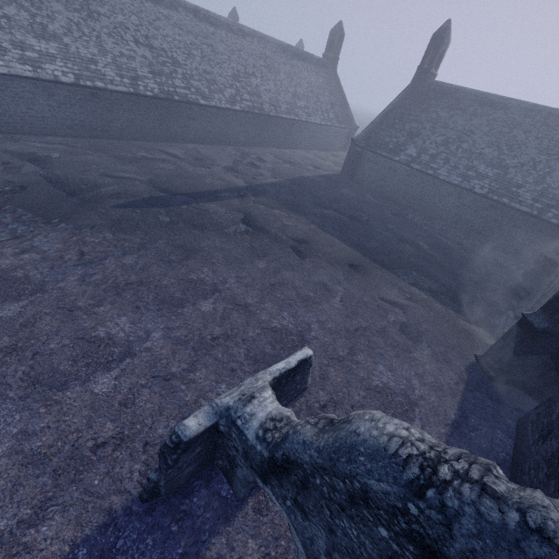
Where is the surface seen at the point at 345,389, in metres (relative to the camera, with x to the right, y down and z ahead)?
(1.75, 2.93, 7.41)

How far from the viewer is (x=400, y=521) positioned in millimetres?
2297

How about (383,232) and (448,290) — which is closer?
(448,290)

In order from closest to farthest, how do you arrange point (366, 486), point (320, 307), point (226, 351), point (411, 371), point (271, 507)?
1. point (366, 486)
2. point (271, 507)
3. point (226, 351)
4. point (411, 371)
5. point (320, 307)

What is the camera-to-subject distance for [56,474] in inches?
184

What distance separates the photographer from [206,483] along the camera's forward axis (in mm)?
5070

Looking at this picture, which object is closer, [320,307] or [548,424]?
[548,424]

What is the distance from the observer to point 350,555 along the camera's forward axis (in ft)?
9.57

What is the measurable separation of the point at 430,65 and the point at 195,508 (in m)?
33.8

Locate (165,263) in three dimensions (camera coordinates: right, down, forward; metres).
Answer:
(-4.00, -0.57, 9.80)

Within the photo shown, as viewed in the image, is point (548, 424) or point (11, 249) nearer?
point (548, 424)

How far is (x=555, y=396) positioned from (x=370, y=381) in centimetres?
455

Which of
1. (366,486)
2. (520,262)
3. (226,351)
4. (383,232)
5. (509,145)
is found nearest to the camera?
(366,486)

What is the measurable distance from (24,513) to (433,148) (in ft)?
93.7

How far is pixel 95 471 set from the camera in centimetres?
483

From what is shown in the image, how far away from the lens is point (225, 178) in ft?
59.9

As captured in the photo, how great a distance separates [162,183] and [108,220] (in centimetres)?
501

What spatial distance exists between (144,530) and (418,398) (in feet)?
22.7

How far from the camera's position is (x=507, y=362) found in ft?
28.0

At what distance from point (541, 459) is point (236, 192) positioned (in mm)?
16279

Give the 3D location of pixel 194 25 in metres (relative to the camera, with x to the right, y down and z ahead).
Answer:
(-7.15, -21.31, 23.47)

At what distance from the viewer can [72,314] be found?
7234 millimetres

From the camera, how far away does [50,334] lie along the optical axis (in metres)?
6.64
